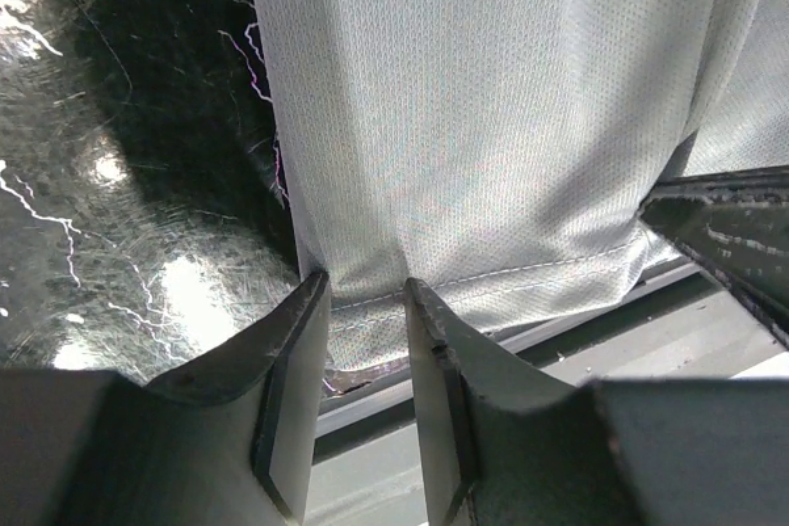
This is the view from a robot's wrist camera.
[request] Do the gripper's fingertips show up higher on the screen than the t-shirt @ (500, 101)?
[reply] no
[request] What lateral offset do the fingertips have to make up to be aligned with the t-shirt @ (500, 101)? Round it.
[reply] right by 3 centimetres
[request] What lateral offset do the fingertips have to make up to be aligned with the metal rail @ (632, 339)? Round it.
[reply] right by 13 centimetres
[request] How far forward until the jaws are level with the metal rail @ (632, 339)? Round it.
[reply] roughly 4 centimetres
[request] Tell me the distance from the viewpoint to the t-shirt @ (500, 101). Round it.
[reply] roughly 13 centimetres
